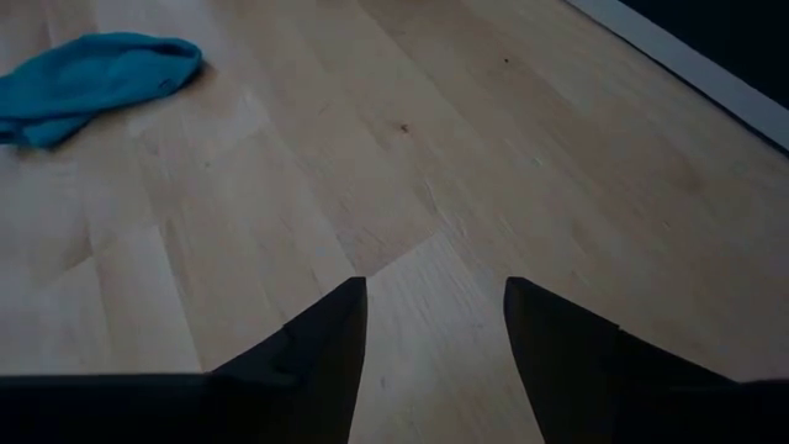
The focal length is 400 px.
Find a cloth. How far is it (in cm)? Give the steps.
Location: (114, 69)
Edge pixels: (75, 40), (106, 110)
Size in pixels = sqrt((106 - 75)^2 + (110 - 40)^2) = 77 px
True size ≈ 5.1 cm
Depth = focal length * true size / size in pixels = 400 * 5.1 / 77 = 26.5 cm
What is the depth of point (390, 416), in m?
0.16
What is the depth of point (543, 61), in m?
0.22
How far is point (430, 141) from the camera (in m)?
0.21
